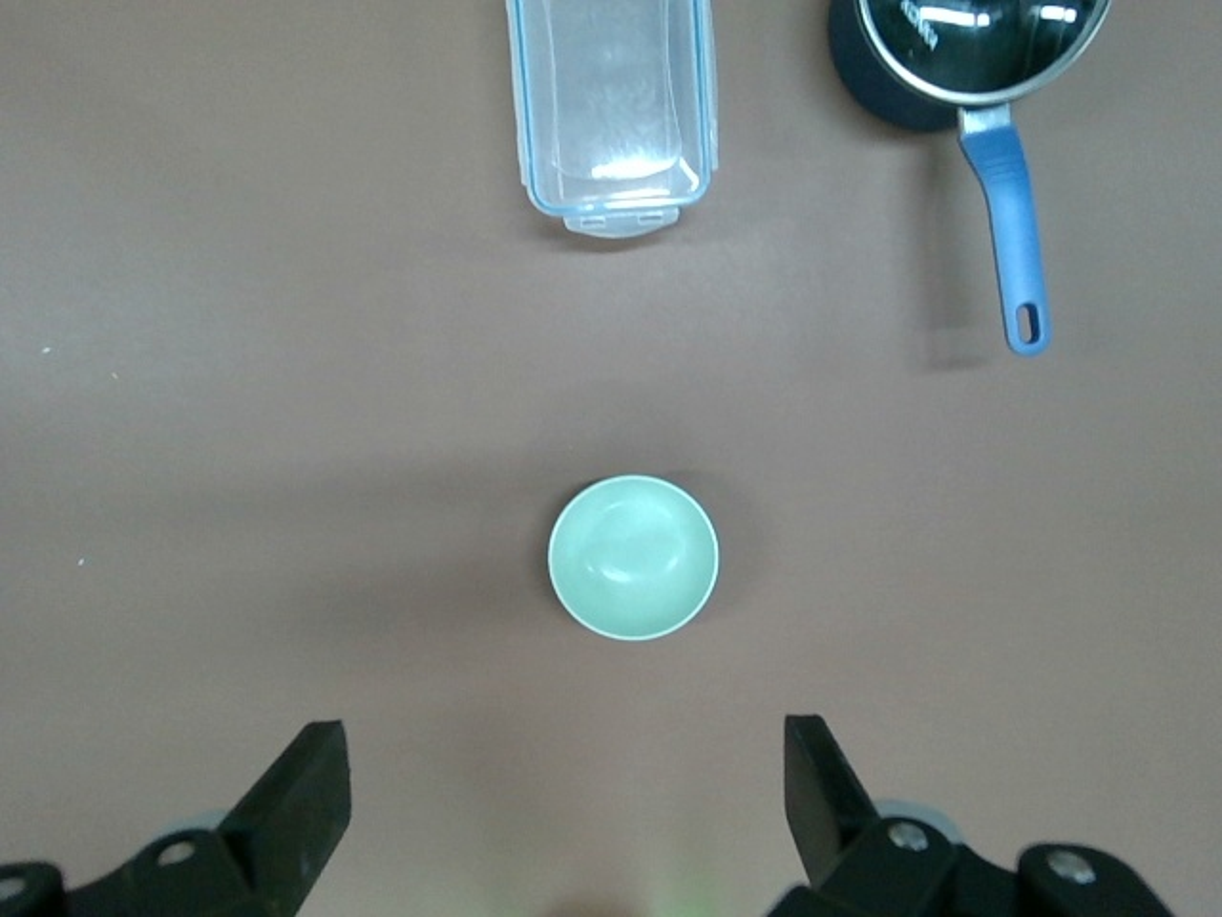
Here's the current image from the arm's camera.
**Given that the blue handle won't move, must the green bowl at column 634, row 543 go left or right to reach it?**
Right.

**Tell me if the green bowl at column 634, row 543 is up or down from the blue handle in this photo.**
Down.

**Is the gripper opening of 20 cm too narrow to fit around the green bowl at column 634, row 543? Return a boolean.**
False

